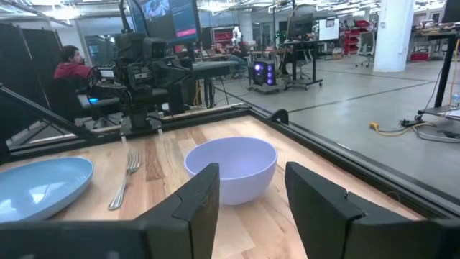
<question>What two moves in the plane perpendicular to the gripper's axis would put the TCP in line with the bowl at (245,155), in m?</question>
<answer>Right: 0.017m, then down: 0.139m.</answer>
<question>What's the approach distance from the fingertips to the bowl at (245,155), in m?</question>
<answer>0.297m.</answer>
